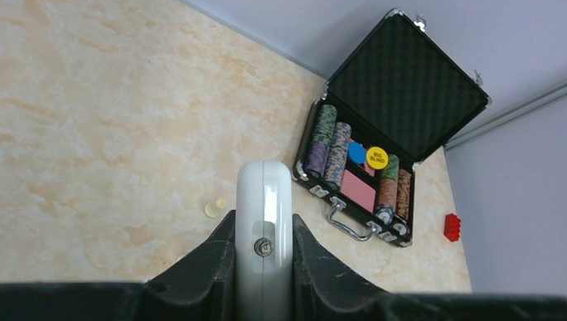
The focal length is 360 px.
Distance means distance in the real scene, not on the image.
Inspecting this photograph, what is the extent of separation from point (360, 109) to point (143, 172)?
0.48 meters

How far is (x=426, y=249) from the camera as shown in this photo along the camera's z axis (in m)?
0.82

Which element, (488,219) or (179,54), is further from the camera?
(488,219)

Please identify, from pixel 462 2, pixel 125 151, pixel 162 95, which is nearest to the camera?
pixel 125 151

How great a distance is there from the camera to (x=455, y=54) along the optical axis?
831 millimetres

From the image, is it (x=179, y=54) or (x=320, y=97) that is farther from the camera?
(x=320, y=97)

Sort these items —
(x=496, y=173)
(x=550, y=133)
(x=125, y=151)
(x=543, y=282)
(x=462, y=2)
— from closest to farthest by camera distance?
(x=125, y=151)
(x=462, y=2)
(x=543, y=282)
(x=550, y=133)
(x=496, y=173)

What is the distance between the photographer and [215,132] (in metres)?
0.61

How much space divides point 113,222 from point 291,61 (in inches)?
20.73

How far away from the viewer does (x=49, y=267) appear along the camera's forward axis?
0.39 m

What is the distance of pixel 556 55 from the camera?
2.728 ft

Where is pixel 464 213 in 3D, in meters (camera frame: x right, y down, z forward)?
(0.494, 0.146, 1.000)

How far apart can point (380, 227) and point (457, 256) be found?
1.008 feet

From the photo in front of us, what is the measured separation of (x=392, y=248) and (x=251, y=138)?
0.38 m

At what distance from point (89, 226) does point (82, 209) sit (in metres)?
0.02

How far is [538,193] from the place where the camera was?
868 mm

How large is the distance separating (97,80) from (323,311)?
55.8 centimetres

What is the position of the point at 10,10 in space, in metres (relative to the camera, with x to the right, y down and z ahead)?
(-0.386, -0.212, 0.488)

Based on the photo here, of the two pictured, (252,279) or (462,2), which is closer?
(252,279)

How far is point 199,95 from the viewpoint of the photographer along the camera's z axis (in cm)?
62.2

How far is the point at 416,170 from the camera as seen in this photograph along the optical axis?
0.93 meters

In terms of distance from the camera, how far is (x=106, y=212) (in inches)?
17.80

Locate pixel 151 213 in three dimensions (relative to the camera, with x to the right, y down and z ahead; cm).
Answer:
(-18.5, 7.4, 48.6)
